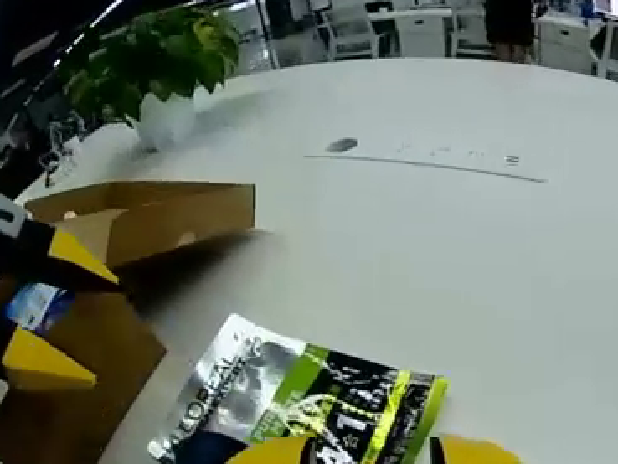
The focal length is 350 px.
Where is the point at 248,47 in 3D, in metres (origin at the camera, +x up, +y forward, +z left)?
(3.004, 5.156, 1.079)

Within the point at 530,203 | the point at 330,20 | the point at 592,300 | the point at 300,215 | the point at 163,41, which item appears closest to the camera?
the point at 592,300

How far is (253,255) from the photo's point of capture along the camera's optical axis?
1.036 feet

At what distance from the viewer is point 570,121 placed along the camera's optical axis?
39.9cm

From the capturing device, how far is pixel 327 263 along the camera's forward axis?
0.281m

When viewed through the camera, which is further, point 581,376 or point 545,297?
point 545,297

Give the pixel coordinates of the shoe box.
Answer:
(82,434)

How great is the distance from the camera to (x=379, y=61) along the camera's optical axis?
0.882 meters

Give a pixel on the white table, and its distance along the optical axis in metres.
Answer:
[603, 290], 0.182 metres

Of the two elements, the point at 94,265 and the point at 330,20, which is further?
the point at 330,20

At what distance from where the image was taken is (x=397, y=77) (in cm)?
69.7

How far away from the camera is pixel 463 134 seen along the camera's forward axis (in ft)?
1.347

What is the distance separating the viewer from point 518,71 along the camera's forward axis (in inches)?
25.14

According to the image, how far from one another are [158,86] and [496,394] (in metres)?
0.679

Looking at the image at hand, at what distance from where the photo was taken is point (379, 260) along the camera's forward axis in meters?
0.267

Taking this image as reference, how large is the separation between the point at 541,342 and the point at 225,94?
1.032 metres

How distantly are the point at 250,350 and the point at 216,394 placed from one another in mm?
39

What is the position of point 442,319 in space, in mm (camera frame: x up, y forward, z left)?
(-55, 209, -85)

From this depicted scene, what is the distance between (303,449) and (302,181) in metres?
0.336
